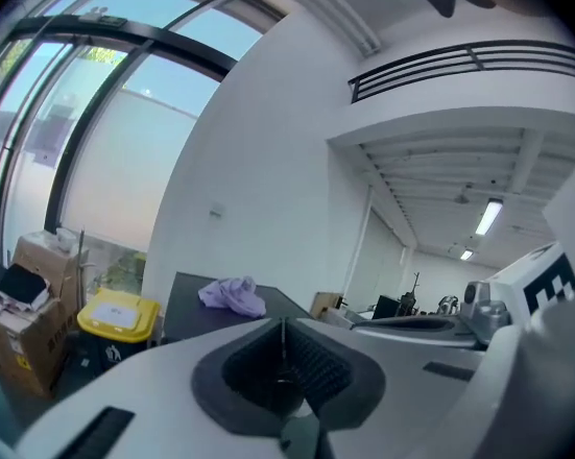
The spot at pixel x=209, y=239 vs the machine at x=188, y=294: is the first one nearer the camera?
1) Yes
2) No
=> 2)
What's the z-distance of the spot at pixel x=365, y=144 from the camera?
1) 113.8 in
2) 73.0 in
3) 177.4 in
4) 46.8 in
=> 2)
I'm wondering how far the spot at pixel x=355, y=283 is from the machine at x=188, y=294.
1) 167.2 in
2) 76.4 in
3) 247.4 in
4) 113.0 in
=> 4)
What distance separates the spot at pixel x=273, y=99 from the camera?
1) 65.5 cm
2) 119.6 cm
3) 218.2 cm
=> 2)
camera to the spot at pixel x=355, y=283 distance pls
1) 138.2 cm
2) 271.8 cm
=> 2)
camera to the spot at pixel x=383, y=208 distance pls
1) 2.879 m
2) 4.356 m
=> 1)
